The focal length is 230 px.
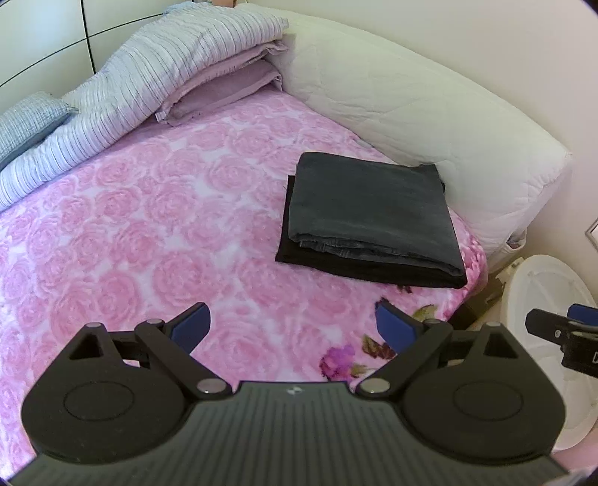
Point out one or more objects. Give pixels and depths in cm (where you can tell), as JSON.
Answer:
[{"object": "dark grey folded garment", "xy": [370, 209], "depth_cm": 34.1}, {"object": "pink rose-patterned blanket", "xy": [150, 224]}, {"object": "black folded garment", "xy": [370, 267], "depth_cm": 33.9}, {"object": "white quilted bolster", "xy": [411, 112]}]

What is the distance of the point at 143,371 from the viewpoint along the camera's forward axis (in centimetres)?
5.4

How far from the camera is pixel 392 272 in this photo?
1.113 feet

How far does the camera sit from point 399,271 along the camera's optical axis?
0.339 m

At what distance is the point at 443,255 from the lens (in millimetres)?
313

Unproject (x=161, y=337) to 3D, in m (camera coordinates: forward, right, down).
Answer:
(0.074, -0.052, 0.035)

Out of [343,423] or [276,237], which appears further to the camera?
[276,237]

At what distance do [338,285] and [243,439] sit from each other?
1.027ft

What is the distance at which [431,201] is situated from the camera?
0.358m

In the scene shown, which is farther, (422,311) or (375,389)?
(422,311)

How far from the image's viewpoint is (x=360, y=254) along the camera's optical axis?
1.087 feet

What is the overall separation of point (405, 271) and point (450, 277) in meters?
0.094

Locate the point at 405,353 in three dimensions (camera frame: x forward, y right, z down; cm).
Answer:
(6.8, 3.8, 3.7)

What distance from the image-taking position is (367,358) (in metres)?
0.302

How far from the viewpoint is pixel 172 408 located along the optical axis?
0.044 meters

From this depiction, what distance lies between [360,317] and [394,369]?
0.924 feet

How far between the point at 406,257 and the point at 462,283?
141mm
